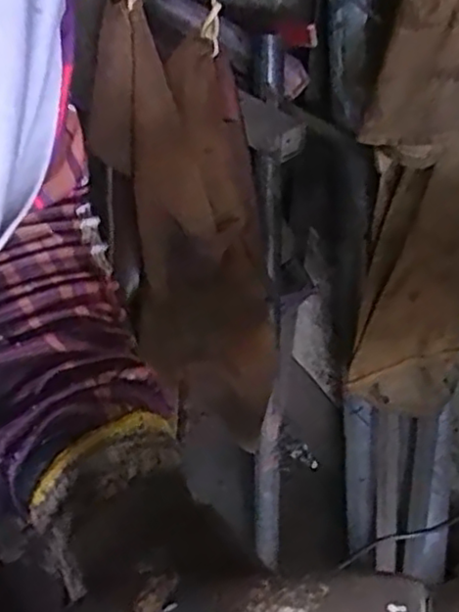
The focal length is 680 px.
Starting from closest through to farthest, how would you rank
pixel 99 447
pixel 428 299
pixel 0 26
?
1. pixel 0 26
2. pixel 99 447
3. pixel 428 299

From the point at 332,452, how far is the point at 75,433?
111.2 cm

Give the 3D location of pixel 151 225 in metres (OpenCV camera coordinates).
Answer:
(-0.068, -0.071, 0.608)

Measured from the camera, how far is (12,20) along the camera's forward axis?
0.654 ft

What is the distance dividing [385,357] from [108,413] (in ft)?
2.090

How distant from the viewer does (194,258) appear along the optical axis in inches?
25.46

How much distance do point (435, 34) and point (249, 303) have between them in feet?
1.192

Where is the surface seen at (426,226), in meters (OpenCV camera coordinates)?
(0.219, -0.088, 0.737)

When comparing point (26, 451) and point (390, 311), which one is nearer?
point (26, 451)

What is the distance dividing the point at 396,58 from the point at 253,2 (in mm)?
490

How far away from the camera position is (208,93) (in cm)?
60.5

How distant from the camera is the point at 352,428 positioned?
1.018 metres

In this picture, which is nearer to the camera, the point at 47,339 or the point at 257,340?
the point at 47,339

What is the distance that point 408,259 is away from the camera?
2.585 ft

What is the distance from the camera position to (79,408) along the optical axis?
11.92 inches

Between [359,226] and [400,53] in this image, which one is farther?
[359,226]

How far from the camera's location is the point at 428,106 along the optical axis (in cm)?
61.6

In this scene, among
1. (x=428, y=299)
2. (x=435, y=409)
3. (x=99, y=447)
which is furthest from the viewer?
(x=435, y=409)

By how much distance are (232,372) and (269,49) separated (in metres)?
0.402

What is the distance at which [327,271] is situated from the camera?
1.130 metres

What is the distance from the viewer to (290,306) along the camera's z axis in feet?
3.545

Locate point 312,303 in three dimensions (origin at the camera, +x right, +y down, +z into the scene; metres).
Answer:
(0.150, -0.006, 1.218)

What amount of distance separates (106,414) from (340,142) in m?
0.580
